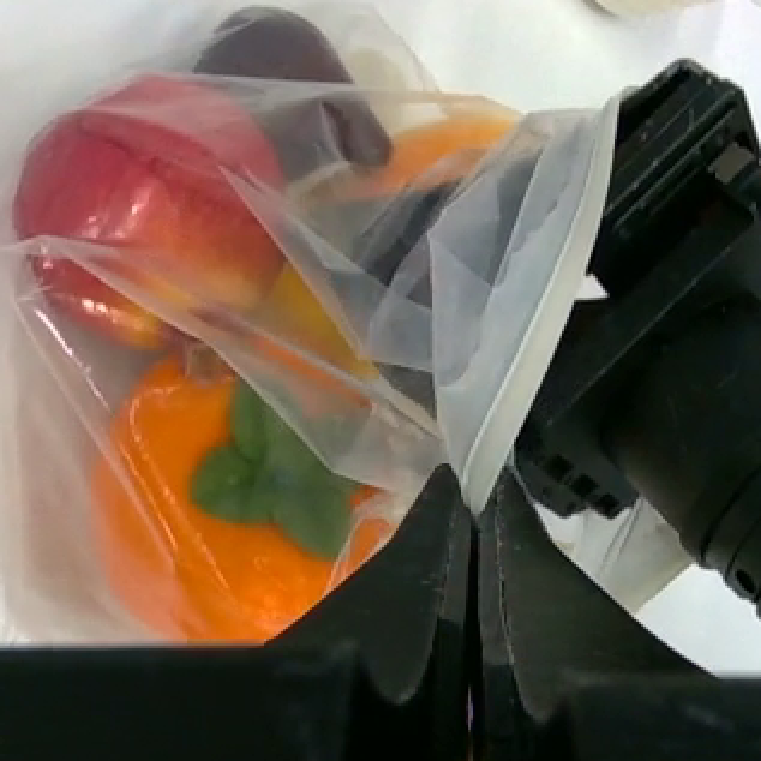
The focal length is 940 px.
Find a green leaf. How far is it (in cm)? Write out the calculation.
Location: (224, 488)
Edges: (190, 484), (265, 484)
Size in the image = 265 - 190 = 75 px
Real size ≈ 1.9 cm
Depth = focal length · real size / size in the image = 940 · 1.9 / 75 = 23.8 cm
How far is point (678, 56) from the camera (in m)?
0.53
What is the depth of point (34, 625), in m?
0.24
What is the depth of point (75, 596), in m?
0.25
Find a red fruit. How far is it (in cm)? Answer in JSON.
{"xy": [128, 176], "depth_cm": 22.1}
